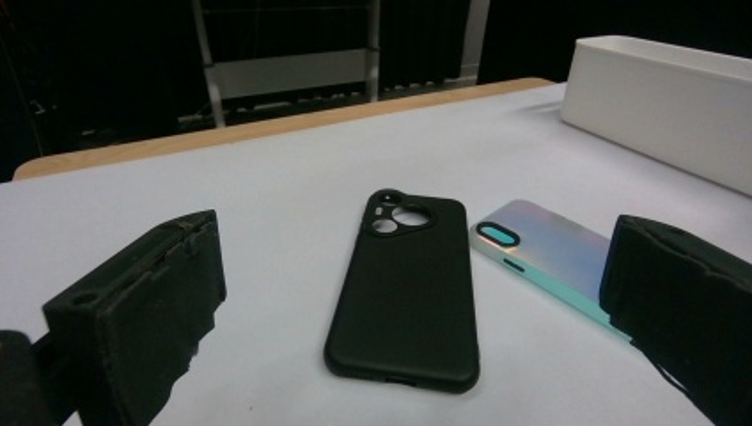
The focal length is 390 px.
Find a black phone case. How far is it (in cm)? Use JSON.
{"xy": [403, 336], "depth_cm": 19.9}
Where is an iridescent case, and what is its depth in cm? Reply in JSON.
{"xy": [548, 249], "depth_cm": 27.0}
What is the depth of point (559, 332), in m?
0.216
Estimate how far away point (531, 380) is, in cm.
19.1
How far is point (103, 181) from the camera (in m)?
0.333
